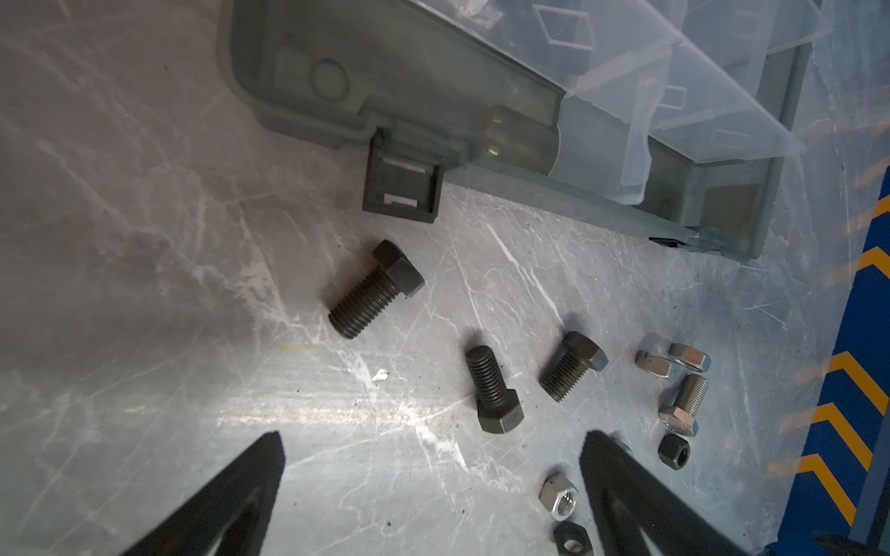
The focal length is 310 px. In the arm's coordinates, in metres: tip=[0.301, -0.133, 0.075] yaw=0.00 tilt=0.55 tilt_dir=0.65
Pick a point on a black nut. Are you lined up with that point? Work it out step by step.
Black nut: at (570, 535)
Spot straight below the gripper: (372, 366)
Error right in the image ≈ 0.143 m
Error up in the image ≈ -0.148 m
Image right, in the arm's axes = (cos(yaw), sin(yaw)) = (cos(0.00), sin(0.00)) = (1.000, 0.000)
Image up, in the arm's axes = (-sin(yaw), cos(yaw)) = (0.000, 1.000)
Move = error right × image right + error up × image up = 0.143 × (1.000, 0.000) + (-0.148) × (0.000, 1.000) = (0.143, -0.148) m
Goal = tip + move = (0.301, -0.133) + (0.143, -0.148) = (0.444, -0.281) m
Length of the move = √(0.143² + (-0.148)²) = 0.206 m
Lined up (within 0.02 m)? 0.206 ≥ 0.02, so no
